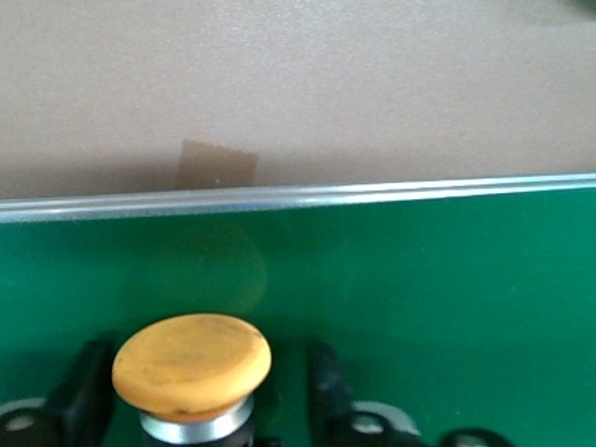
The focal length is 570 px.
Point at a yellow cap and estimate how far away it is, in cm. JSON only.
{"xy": [191, 366], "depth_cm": 13.1}
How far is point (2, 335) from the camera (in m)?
0.16
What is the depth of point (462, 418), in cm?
16.0
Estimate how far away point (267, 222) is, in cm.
15.2
